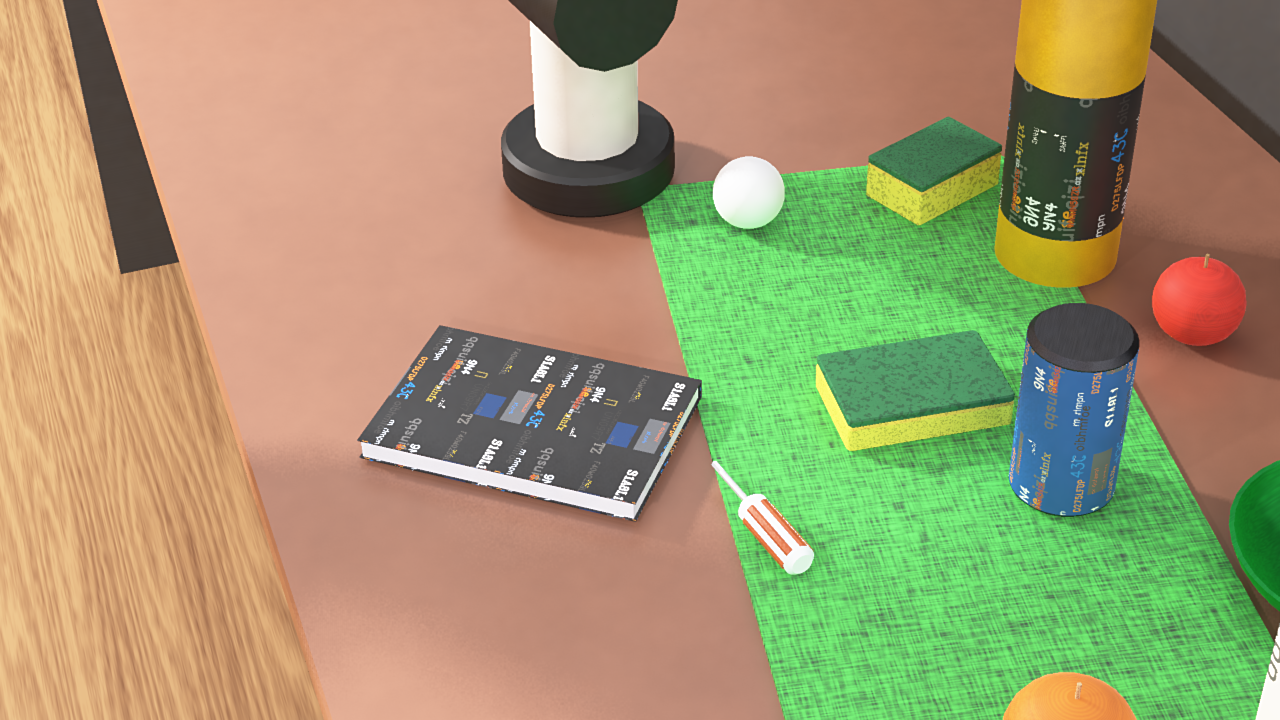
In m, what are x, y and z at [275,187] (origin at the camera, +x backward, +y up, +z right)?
(-1.580, 0.133, -0.282)

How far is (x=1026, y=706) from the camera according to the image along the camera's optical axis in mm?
1065

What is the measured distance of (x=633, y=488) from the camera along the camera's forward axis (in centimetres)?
127.0

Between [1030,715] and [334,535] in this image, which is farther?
[334,535]

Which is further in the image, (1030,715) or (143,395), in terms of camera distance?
(143,395)

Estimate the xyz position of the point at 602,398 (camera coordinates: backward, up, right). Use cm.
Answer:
(-134.1, -2.5, -2.5)

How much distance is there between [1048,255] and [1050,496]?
0.812 ft

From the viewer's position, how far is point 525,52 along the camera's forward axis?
1.740 meters

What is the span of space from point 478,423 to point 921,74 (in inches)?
22.77

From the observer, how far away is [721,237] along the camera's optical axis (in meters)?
1.512

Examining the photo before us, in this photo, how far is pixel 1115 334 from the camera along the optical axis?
3.973ft

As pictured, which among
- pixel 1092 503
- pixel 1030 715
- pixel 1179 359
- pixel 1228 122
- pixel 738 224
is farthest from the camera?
pixel 1228 122

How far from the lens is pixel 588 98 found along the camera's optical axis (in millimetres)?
1500

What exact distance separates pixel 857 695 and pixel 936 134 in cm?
54.8

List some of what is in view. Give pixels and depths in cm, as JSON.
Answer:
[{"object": "sponge", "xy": [914, 390], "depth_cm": 132.5}, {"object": "can", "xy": [1072, 408], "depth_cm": 120.9}]

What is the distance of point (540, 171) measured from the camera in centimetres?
152.2

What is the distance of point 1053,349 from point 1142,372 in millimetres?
207

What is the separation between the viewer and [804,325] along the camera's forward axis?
1425 mm
